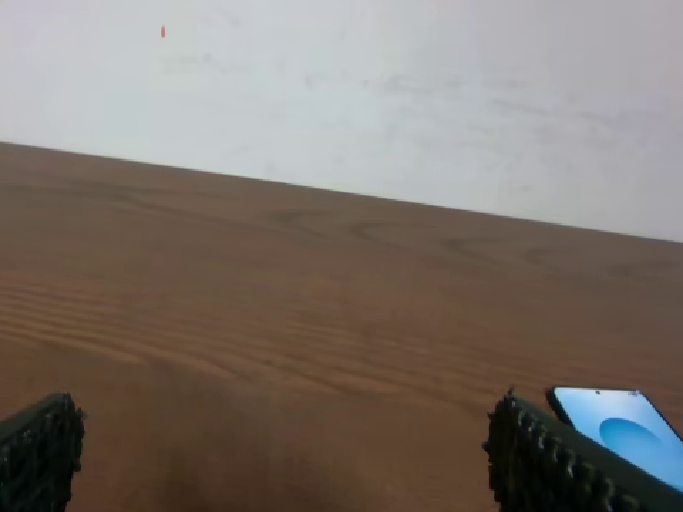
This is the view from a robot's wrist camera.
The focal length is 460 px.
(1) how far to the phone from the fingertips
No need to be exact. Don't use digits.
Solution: thirty-three centimetres
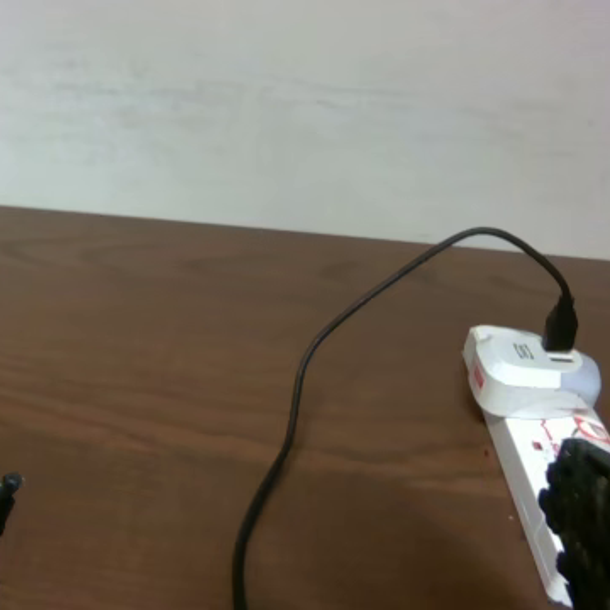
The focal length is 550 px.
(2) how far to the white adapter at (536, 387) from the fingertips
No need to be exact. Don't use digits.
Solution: twenty-seven centimetres
